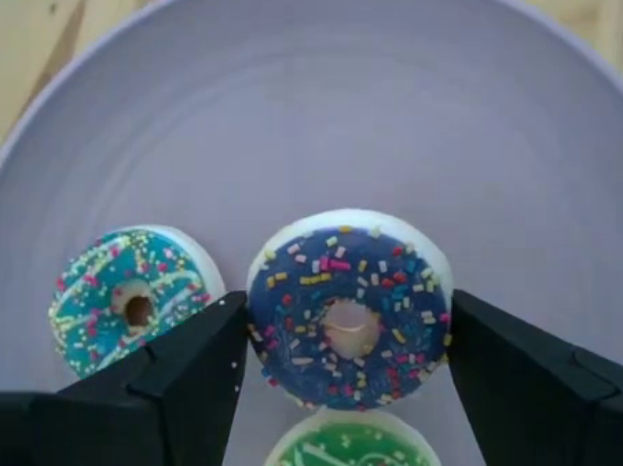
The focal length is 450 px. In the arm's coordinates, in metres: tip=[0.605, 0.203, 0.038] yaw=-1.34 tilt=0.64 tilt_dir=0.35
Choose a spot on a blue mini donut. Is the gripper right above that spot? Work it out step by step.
Blue mini donut: pixel (348, 309)
Where the gripper would land: (349, 313)
Gap right in the picture: about 0.000 m
Gap up in the picture: about -0.001 m
Picture right, in the arm's axes = (cos(yaw), sin(yaw)) = (cos(-1.34), sin(-1.34)) = (0.229, -0.973)
Picture up, in the arm's axes = (-sin(yaw), cos(yaw)) = (0.973, 0.229)
Move = gap right * picture right + gap up * picture up = 0.000 * (0.229, -0.973) + (-0.001) * (0.973, 0.229) = (-0.001, 0.000) m
New position = tip + move = (0.605, 0.203) + (-0.001, 0.000) = (0.604, 0.203) m
Length of the move = sqrt((-0.001)^2 + 0.000^2) = 0.001 m
Lined up (within 0.02 m)? 0.001 < 0.02, so yes
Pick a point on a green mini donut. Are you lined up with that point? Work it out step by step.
Green mini donut: pixel (348, 455)
Where the gripper would land: (349, 313)
Gap right in the picture: about -0.001 m
Gap up in the picture: about -0.031 m
Picture right, in the arm's axes = (cos(yaw), sin(yaw)) = (cos(-1.34), sin(-1.34)) = (0.229, -0.973)
Picture up, in the arm's axes = (-sin(yaw), cos(yaw)) = (0.973, 0.229)
Move = gap right * picture right + gap up * picture up = -0.001 * (0.229, -0.973) + (-0.031) * (0.973, 0.229) = (-0.030, -0.006) m
New position = tip + move = (0.605, 0.203) + (-0.030, -0.006) = (0.575, 0.197) m
Length of the move = sqrt((-0.030)^2 + (-0.006)^2) = 0.031 m
Lined up (within 0.02 m)? 0.031 >= 0.02, so no
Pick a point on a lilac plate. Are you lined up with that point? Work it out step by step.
Lilac plate: pixel (553, 162)
Where the gripper would land: (349, 313)
Gap right in the picture: about 0.049 m
Gap up in the picture: about 0.034 m
Picture right, in the arm's axes = (cos(yaw), sin(yaw)) = (cos(-1.34), sin(-1.34)) = (0.229, -0.973)
Picture up, in the arm's axes = (-sin(yaw), cos(yaw)) = (0.973, 0.229)
Move = gap right * picture right + gap up * picture up = 0.049 * (0.229, -0.973) + 0.034 * (0.973, 0.229) = (0.044, -0.040) m
New position = tip + move = (0.605, 0.203) + (0.044, -0.040) = (0.649, 0.163) m
Length of the move = sqrt(0.044^2 + (-0.040)^2) = 0.059 m
Lined up (within 0.02 m)? 0.059 >= 0.02, so no
